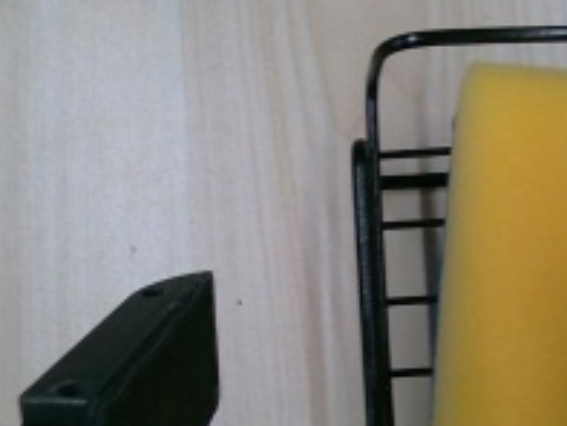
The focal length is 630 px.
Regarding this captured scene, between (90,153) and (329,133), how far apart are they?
72 millimetres

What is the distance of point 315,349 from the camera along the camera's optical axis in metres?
0.183

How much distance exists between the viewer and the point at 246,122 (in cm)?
19.5

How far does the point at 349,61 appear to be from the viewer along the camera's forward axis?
19.3 cm

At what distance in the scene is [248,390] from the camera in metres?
0.184

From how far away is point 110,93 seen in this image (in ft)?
0.665

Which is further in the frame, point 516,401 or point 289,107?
point 289,107

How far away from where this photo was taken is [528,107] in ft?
0.377

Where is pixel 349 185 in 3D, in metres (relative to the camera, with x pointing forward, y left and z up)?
(0.187, -0.020, 0.008)

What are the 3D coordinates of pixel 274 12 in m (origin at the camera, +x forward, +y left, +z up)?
(0.199, 0.002, 0.061)

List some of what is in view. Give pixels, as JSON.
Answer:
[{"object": "thin black wire rack", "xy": [387, 349]}]

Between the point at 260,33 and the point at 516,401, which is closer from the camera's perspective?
the point at 516,401

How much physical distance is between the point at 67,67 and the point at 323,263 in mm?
98

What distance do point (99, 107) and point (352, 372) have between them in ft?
0.362

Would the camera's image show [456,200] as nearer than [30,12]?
Yes

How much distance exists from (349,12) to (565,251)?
113 mm

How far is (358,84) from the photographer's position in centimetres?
19.2

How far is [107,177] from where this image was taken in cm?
19.9
